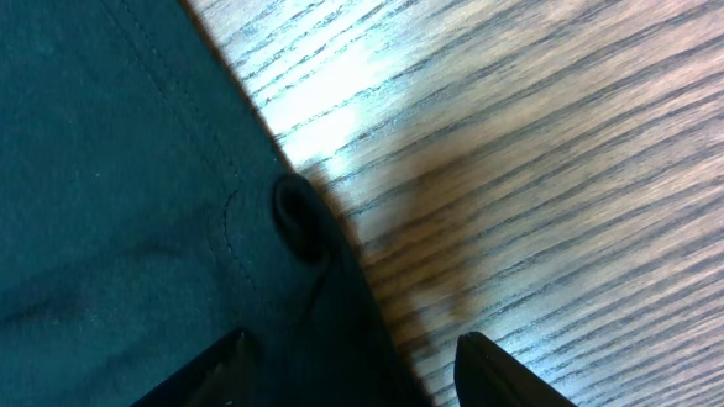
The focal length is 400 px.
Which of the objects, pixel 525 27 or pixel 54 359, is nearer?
pixel 525 27

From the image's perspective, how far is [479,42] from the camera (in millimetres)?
98

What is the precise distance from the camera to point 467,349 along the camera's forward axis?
88 millimetres

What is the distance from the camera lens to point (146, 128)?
4.16 inches

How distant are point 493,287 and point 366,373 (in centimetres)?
4.2

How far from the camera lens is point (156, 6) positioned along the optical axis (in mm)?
102

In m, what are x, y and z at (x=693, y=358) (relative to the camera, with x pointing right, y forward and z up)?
(0.087, 0.106, -0.041)

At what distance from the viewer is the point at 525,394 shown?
6.3 centimetres

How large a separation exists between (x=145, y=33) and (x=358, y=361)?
0.343ft

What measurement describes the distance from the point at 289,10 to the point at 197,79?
1.17 inches

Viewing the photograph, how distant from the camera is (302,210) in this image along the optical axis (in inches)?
4.16

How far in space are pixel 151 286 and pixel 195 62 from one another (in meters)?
0.064

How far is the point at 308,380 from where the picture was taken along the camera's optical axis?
0.370 ft

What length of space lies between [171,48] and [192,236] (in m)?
0.050

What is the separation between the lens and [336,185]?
106 mm

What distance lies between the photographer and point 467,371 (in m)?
0.088

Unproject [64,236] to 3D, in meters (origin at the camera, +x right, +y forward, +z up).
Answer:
(-0.085, 0.112, -0.009)

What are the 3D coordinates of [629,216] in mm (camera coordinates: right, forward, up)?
(67, 102, -3)
